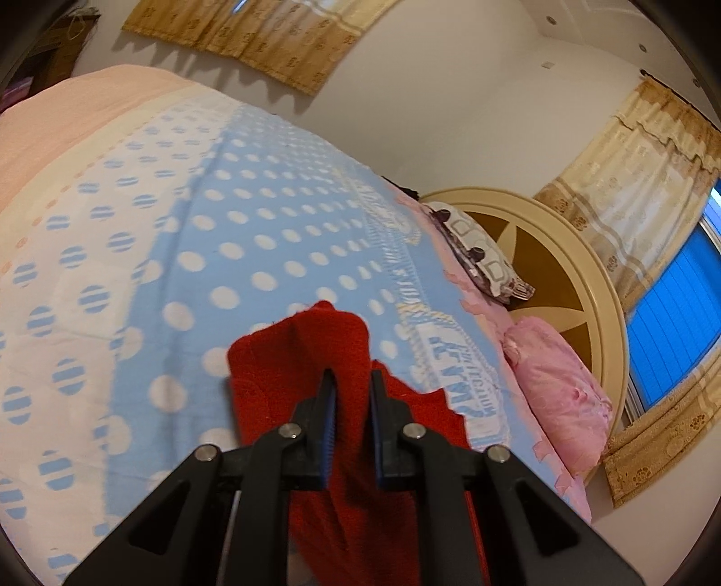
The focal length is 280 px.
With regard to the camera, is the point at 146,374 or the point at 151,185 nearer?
the point at 146,374

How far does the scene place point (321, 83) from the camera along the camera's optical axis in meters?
1.327

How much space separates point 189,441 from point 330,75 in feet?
6.561

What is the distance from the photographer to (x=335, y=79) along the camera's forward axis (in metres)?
1.359

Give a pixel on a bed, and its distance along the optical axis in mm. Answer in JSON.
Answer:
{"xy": [280, 235], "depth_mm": 380}

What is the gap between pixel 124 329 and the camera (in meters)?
0.165

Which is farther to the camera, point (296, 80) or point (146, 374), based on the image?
point (296, 80)

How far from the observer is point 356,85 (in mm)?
1424

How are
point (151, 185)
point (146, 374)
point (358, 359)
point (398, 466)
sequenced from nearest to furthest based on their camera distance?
1. point (398, 466)
2. point (358, 359)
3. point (146, 374)
4. point (151, 185)

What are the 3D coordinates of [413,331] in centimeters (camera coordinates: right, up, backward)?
(10.2, -3.9, -45.4)

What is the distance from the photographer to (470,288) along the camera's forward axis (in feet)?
3.045

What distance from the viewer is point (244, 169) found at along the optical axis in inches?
16.96

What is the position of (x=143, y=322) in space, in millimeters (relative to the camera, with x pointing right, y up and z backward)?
(-172, -12, -178)

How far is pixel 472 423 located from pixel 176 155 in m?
0.656

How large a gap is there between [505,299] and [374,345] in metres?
1.008

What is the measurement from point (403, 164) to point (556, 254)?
1447 millimetres

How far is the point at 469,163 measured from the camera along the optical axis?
1.524m

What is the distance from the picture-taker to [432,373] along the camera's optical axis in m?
0.415
